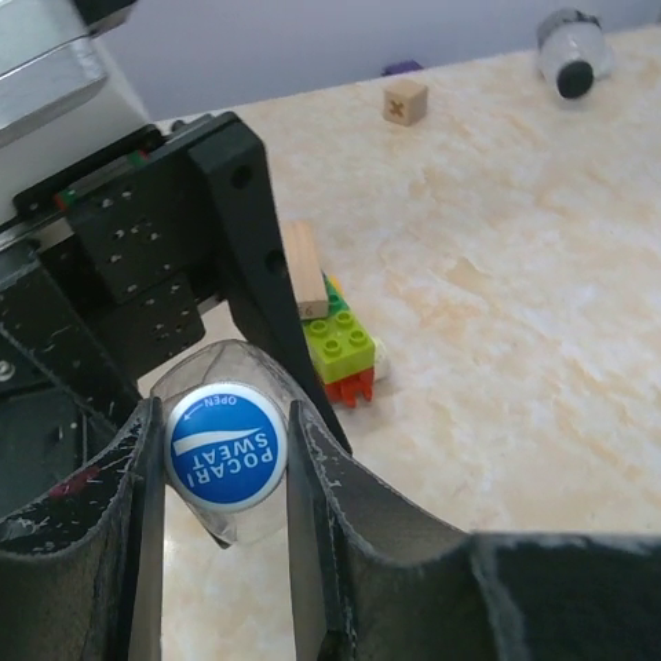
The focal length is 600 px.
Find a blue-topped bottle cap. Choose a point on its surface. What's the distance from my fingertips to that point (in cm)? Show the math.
Where the fingertips would meet: pixel (232, 417), depth ≈ 14.9 cm
Blue-topped bottle cap: pixel (225, 426), depth ≈ 13.4 cm
Forward = object depth - fingertip depth = 13.4 - 14.9 = -1.5 cm
Right of the fingertips ≈ -0.1 cm
Down from the fingertips ≈ 0.0 cm
Straight-line distance = √(forward² + right² + down²) = √((-1.5)² + (-0.1)² + 0.0²) = 1.5 cm
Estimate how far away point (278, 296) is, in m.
0.200
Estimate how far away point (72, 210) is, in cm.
17.1
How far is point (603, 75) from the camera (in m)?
0.601
